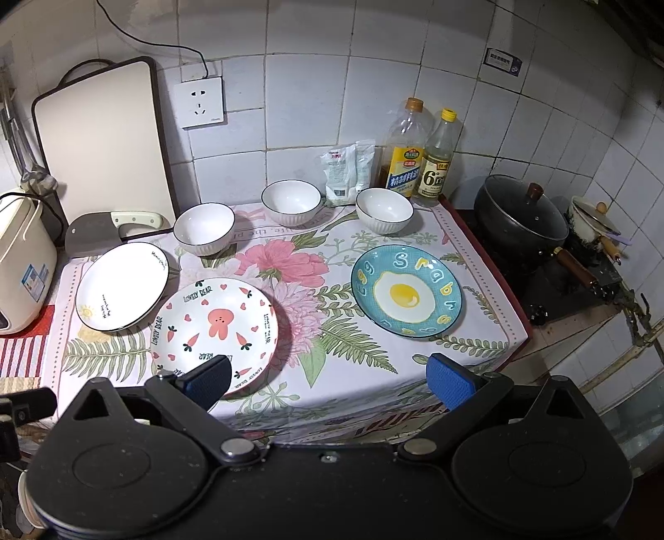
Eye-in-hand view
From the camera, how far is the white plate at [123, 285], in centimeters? Around 48.9 cm
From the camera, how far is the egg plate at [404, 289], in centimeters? Around 53.6 cm
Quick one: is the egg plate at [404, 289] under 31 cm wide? Yep
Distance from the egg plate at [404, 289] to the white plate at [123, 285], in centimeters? Around 51.9 cm
